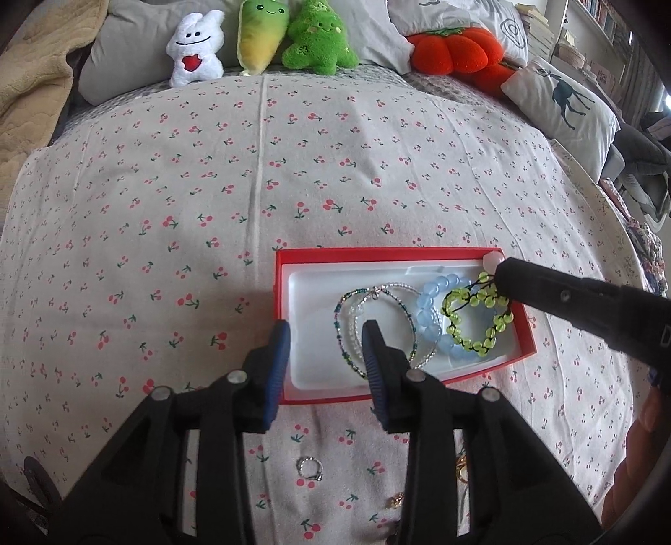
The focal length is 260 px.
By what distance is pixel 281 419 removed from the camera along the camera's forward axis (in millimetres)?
149

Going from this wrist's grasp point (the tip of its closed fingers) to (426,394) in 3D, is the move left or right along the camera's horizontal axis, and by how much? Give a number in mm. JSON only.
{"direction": "right", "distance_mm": 32}

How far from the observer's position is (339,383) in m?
0.14

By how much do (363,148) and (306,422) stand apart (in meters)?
0.28

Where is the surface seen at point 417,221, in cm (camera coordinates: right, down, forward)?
(9.1, -4.2, 23.8)

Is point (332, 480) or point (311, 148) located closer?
point (332, 480)

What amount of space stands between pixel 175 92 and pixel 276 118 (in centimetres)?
18.5

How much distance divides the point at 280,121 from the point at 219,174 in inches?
4.15

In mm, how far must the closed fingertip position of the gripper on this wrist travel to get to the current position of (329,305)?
32

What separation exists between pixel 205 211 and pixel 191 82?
0.37m

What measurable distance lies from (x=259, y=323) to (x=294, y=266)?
52mm

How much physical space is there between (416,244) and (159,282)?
0.23 metres

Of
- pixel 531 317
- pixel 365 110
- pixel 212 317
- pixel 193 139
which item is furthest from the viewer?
pixel 365 110

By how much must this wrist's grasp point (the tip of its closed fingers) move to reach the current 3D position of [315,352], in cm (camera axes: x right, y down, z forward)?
(-0.5, 1.7, 1.6)

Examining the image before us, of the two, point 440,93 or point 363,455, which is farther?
point 440,93

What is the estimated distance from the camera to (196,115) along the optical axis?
0.893 ft

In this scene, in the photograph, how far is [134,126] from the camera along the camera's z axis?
254 millimetres

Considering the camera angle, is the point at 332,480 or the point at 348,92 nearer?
the point at 332,480

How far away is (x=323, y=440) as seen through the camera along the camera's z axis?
0.473 feet

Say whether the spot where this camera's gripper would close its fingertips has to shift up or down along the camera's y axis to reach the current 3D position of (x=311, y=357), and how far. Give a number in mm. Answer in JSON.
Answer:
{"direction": "down", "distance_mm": 20}

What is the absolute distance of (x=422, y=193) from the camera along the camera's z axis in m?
0.27

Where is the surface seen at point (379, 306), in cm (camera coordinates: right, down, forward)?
(3.6, 2.8, 16.5)

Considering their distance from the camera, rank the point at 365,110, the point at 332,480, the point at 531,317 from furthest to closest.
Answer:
the point at 365,110 > the point at 531,317 > the point at 332,480

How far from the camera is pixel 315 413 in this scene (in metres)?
0.15

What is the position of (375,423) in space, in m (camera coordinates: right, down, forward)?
(0.036, 0.110, 0.152)

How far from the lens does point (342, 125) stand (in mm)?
291

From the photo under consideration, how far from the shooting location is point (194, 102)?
0.28 m
